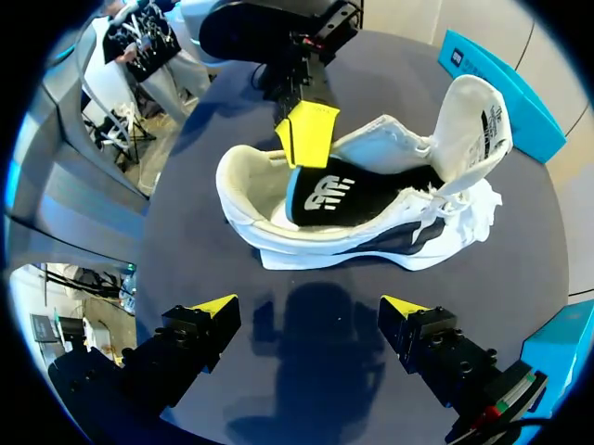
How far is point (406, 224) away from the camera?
0.119m

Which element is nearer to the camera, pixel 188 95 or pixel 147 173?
pixel 147 173

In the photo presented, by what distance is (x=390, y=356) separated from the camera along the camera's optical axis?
0.535ft

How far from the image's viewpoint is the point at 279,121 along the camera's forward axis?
119mm

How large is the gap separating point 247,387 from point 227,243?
17.5 centimetres

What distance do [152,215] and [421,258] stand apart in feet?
1.208

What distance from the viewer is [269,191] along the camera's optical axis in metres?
0.157

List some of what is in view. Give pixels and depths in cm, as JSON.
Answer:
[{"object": "shoe", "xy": [371, 246], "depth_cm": 13.4}]

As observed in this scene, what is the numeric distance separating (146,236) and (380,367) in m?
0.364

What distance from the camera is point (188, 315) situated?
0.207 feet

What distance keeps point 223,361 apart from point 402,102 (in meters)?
0.472

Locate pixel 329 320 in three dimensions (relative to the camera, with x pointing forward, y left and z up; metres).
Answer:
(0.182, -0.020, -0.094)

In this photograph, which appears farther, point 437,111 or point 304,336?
point 437,111

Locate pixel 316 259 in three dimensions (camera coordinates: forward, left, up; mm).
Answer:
(185, -6, -30)

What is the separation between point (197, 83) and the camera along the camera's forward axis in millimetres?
996

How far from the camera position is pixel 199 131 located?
0.919ft

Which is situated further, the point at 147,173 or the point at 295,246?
the point at 147,173

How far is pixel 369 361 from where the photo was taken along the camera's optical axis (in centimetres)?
16.4
